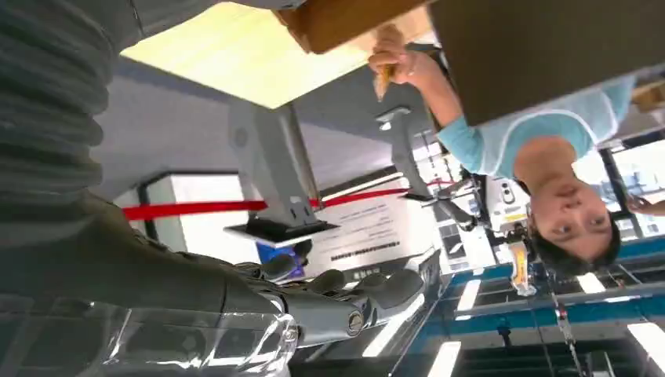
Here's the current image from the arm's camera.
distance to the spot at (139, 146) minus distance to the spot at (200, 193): -1.0 metres.
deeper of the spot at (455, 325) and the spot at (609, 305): The spot at (455, 325).
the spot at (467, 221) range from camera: 2.2 metres.
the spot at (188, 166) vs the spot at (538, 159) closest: The spot at (538, 159).
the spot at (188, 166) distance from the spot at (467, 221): 2.6 metres.
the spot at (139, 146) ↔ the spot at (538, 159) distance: 2.7 metres.
